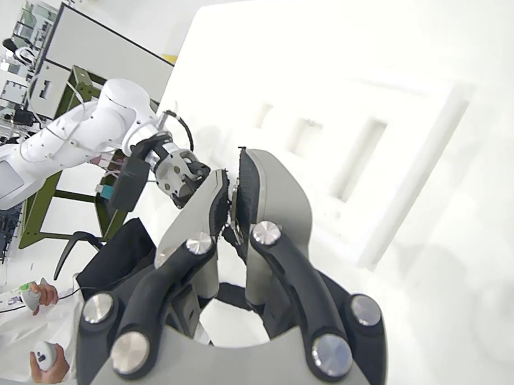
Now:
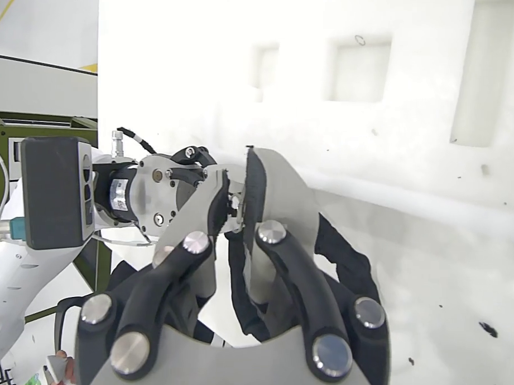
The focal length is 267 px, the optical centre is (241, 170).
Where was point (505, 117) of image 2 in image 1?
[358, 190]
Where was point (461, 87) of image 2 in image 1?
[348, 167]
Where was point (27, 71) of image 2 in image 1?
[120, 43]
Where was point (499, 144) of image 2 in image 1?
[351, 204]
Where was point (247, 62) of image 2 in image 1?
[256, 109]
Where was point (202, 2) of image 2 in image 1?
[249, 60]
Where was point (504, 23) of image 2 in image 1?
[378, 140]
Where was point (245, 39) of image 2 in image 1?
[260, 95]
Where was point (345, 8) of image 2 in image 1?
[312, 101]
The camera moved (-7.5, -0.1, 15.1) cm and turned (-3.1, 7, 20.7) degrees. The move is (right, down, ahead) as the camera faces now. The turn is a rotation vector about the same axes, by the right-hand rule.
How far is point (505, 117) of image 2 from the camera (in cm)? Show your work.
Match in image 1: (358, 190)
Lens distortion: too large to triangulate
Depth by eye ≈ 15.3 cm
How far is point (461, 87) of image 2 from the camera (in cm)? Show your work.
Match in image 1: (348, 167)
Lens distortion: too large to triangulate
Depth by eye ≈ 17.1 cm
